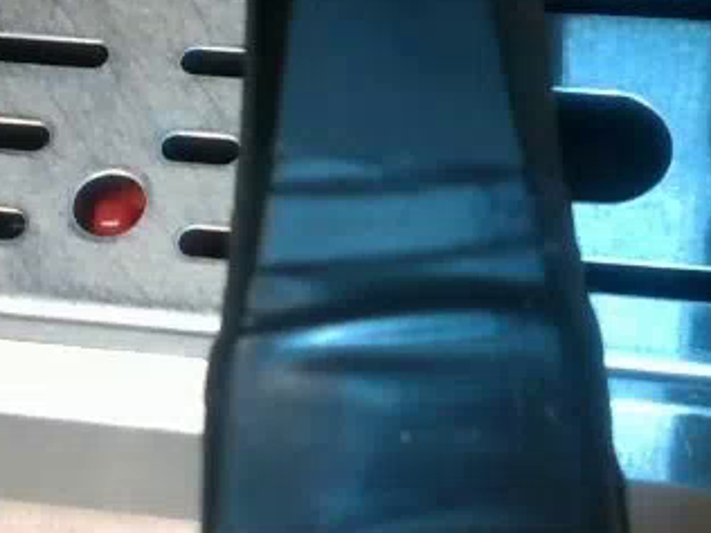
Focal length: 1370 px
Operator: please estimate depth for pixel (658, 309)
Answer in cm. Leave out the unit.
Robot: 19.1
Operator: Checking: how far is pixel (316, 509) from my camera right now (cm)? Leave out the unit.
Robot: 8.6
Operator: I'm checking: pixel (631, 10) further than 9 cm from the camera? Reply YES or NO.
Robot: YES
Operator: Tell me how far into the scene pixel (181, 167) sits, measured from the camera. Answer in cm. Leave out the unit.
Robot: 21.1
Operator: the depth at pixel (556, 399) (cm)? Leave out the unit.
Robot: 8.9
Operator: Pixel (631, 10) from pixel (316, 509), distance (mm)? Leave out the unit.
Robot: 147
